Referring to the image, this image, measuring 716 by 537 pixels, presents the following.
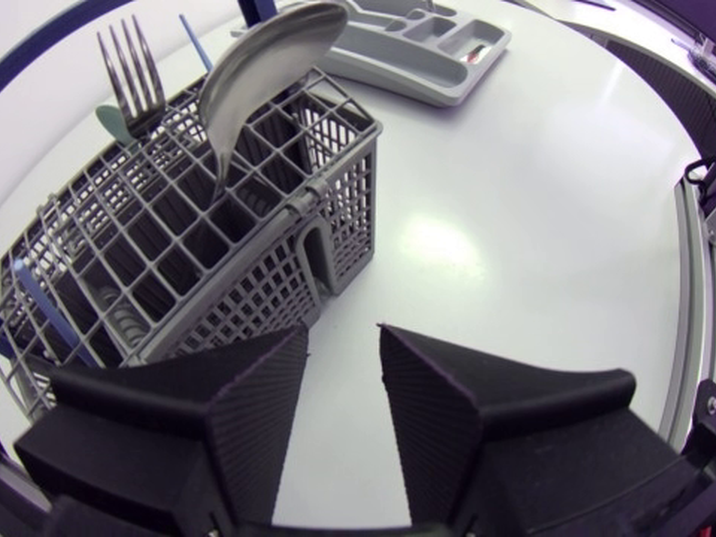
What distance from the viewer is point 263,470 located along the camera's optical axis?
0.066 meters

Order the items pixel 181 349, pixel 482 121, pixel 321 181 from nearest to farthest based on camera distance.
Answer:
pixel 181 349 → pixel 321 181 → pixel 482 121

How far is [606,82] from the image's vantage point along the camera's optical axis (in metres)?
0.404

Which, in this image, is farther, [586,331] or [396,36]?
[396,36]

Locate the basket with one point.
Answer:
[209,237]

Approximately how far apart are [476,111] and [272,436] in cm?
38.5

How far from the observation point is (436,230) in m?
0.267

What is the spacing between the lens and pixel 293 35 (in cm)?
7.7

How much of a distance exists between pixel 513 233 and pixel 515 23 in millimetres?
578

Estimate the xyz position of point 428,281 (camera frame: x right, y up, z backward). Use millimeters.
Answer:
(52, -10, -246)

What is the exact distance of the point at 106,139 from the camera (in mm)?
369

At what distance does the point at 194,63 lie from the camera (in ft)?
1.501

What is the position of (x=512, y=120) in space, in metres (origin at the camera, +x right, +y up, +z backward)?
(0.183, 0.169, -0.339)

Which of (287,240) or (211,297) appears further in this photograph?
(287,240)

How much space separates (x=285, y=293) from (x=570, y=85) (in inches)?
20.14

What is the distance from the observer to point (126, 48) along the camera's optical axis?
427mm

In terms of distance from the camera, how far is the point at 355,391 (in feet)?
0.688

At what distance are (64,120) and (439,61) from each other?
2.087ft

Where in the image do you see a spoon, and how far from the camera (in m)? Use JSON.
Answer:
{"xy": [258, 75], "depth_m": 0.086}
